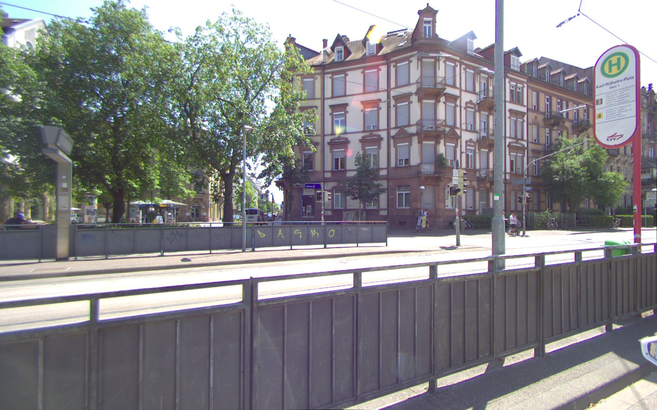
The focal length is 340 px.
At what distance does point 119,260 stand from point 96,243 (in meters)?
1.42

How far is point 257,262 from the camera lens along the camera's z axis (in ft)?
31.3

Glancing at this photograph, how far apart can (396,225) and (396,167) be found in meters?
5.25

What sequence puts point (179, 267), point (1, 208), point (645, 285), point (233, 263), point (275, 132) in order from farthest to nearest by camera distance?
point (1, 208), point (275, 132), point (233, 263), point (179, 267), point (645, 285)

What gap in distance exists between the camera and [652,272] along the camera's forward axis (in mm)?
4693

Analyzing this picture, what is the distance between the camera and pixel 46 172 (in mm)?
14671

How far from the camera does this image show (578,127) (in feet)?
139

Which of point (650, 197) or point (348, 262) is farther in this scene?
point (650, 197)

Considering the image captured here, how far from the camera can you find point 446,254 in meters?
11.6

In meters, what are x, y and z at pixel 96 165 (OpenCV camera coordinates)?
(-11.53, -1.99, 16.54)

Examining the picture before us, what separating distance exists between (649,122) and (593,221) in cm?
3443

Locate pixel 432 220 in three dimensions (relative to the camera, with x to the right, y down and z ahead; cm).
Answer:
(902, 114, 3004)

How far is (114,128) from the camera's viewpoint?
20.4m

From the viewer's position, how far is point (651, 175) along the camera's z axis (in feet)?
158

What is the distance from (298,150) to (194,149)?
618 inches

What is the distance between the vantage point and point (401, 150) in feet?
102

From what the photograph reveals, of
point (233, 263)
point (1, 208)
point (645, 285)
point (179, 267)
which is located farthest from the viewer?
point (1, 208)

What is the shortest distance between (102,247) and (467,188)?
100 ft

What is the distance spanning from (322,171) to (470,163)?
574 inches

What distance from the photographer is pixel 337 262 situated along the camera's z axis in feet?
32.1

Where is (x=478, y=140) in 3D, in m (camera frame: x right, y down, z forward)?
(14.31, -6.22, 32.76)

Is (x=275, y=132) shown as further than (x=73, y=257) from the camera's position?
Yes

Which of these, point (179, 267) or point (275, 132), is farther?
point (275, 132)
